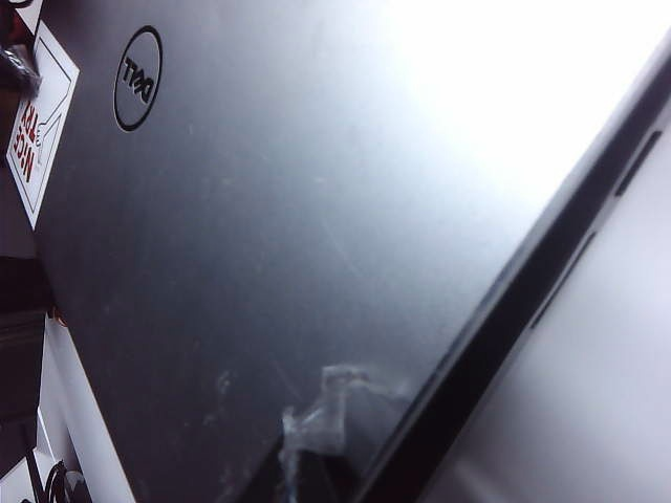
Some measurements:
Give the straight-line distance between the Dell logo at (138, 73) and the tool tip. 17.0 centimetres
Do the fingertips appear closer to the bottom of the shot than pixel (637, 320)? yes
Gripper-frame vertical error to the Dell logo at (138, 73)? 4.0 centimetres up
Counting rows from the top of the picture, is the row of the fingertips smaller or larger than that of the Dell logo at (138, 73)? larger
